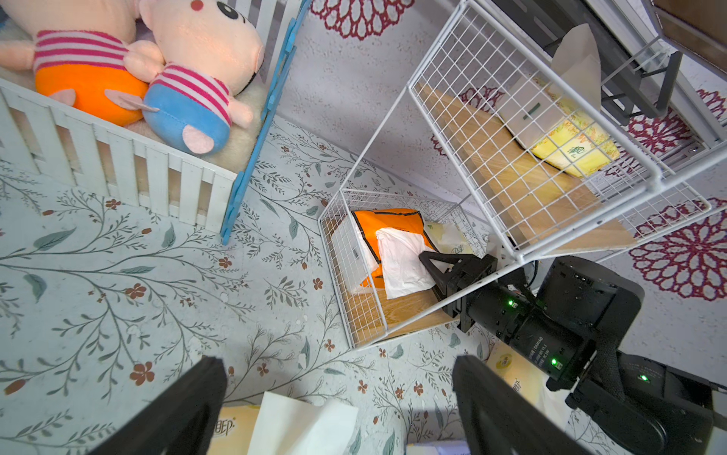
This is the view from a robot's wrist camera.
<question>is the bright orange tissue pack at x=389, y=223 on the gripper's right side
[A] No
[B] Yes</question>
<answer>B</answer>
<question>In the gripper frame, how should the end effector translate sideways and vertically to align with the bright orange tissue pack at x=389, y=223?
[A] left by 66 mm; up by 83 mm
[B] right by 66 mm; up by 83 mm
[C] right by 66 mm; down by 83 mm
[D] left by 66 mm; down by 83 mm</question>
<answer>C</answer>
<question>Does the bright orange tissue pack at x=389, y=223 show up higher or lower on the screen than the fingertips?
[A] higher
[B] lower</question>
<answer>A</answer>
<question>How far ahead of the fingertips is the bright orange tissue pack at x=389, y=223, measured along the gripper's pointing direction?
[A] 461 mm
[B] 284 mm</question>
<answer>B</answer>
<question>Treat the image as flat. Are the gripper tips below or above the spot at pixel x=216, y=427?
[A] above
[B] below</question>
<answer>A</answer>
